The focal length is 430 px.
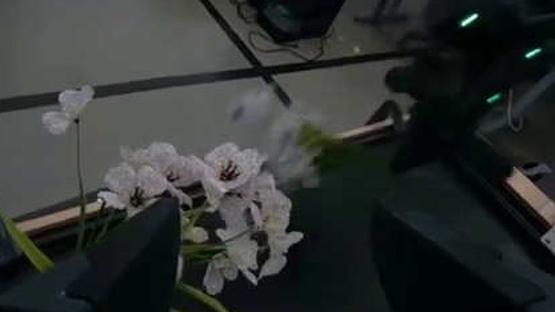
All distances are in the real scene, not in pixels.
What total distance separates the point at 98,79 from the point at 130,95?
0.162m

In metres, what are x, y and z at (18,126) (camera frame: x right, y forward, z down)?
(-0.982, 1.546, -0.113)

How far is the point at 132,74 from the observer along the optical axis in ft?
6.553

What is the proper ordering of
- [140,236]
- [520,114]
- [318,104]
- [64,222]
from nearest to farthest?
[140,236] → [64,222] → [318,104] → [520,114]

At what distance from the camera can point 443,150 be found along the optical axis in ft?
1.686

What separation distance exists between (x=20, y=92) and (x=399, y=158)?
1638 mm

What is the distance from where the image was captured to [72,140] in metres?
1.610

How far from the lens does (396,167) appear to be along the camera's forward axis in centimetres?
56.3

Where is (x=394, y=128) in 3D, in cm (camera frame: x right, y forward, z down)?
(22.1, 84.9, -5.3)

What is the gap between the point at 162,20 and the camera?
238.5 centimetres

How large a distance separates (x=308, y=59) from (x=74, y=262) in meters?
2.771

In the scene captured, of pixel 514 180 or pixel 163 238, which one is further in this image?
pixel 514 180

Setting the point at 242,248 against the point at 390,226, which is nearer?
the point at 390,226

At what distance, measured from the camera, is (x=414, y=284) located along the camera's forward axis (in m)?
0.087

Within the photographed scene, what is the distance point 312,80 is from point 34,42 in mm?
1512

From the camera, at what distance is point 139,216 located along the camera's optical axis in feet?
0.294

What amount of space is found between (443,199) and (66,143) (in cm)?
136.7

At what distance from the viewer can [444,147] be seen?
511mm

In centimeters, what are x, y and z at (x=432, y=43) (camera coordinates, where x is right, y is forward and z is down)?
(16.6, 47.5, -12.1)

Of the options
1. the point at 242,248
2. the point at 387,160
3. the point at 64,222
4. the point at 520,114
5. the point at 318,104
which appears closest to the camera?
the point at 242,248

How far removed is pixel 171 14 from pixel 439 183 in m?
2.080

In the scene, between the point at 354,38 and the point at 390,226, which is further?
the point at 354,38

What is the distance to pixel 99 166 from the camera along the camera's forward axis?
1583mm
